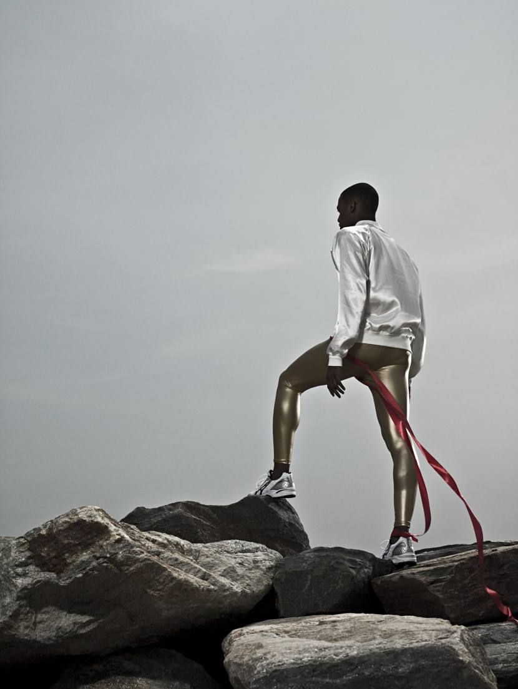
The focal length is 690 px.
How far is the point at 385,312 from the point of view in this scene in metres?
4.54

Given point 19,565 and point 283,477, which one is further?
point 283,477

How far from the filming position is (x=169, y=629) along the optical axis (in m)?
3.36

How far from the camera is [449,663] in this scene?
256cm

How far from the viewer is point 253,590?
141 inches

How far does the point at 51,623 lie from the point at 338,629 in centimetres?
128

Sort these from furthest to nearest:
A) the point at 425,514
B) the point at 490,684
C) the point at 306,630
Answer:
1. the point at 425,514
2. the point at 306,630
3. the point at 490,684

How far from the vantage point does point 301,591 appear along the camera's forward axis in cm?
360

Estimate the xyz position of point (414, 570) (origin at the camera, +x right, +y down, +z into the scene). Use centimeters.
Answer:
(84, 122, 370)

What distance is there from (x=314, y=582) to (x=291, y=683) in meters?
1.08

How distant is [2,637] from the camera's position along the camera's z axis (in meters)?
3.00

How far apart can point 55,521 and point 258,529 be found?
1.79 metres

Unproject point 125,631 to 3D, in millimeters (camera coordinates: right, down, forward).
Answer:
(-620, 1332, 3172)

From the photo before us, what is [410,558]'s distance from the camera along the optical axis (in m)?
4.09

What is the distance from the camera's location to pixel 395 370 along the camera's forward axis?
14.9 feet

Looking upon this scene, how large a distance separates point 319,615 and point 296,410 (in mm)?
1607

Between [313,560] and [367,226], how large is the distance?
231 centimetres

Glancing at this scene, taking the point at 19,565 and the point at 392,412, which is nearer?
the point at 19,565

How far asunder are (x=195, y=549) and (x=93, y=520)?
711 millimetres

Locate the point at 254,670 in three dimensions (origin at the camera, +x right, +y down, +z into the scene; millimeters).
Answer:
(-15, 1247, 2617)

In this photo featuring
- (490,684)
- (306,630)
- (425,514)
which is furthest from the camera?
(425,514)

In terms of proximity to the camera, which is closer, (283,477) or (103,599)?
(103,599)

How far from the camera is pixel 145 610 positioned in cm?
316
